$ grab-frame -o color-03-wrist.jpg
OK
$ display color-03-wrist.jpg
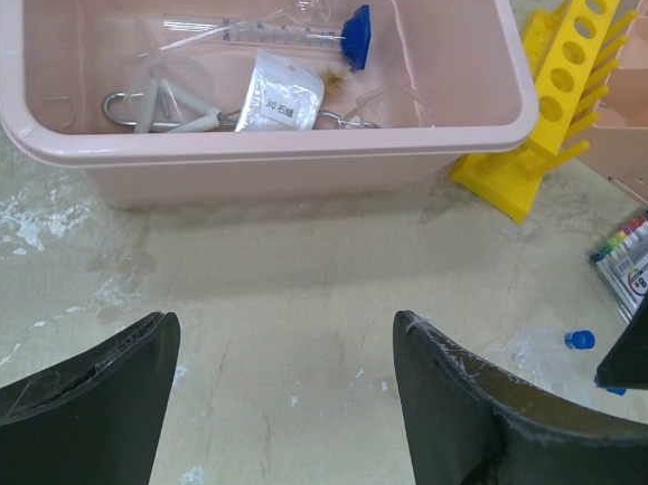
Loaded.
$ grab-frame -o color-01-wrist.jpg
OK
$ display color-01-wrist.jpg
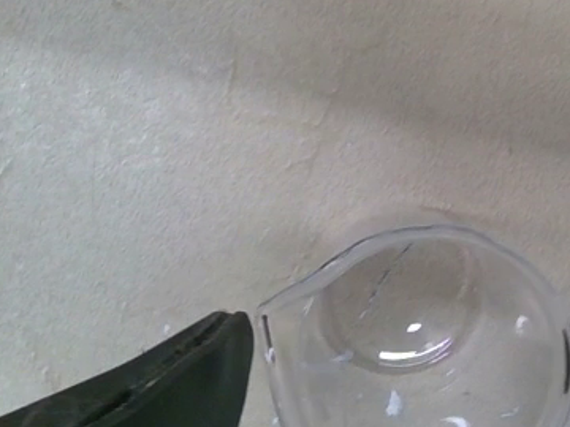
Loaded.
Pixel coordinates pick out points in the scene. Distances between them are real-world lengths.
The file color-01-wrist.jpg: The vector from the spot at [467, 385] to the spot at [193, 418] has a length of 9.8 cm.
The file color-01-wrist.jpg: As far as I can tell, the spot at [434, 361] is 19.1 cm from the camera.
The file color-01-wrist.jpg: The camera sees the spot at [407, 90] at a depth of 18.8 cm.
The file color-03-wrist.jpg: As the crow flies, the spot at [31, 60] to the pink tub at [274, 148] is 12.4 cm.
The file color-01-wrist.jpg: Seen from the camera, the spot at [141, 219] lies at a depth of 19.8 cm.
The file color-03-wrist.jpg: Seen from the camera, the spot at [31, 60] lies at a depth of 22.6 cm.
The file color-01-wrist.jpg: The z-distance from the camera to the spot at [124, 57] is 19.4 cm.
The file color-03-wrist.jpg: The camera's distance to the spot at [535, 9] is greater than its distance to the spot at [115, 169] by 27.4 cm.
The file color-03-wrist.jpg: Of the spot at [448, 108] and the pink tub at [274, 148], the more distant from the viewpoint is the spot at [448, 108].
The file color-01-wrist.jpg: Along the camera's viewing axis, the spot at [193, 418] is 12.0 cm out.
